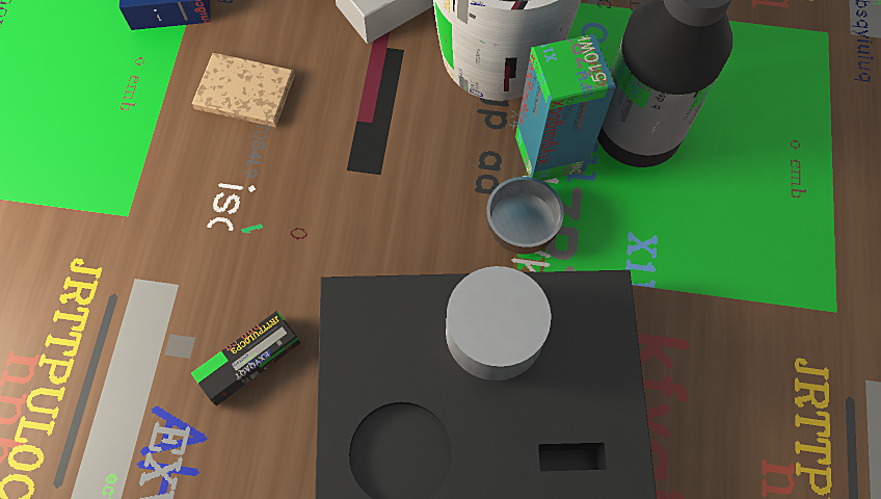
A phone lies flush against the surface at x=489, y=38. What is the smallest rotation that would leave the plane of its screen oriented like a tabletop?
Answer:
87 deg
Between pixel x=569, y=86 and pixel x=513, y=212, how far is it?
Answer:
9.4 cm
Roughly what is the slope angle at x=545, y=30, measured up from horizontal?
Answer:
87 deg
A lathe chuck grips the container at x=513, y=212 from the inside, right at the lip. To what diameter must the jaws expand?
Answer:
3.9 cm
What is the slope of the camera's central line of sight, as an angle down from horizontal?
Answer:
68 deg
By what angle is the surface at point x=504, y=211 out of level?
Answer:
0 deg
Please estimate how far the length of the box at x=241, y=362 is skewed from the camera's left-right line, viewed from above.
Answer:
39 deg
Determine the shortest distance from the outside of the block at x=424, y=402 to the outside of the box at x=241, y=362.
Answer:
1.3 cm
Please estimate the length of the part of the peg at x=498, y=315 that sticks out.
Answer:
2.9 cm
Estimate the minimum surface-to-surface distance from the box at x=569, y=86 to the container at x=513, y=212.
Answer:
0.4 cm
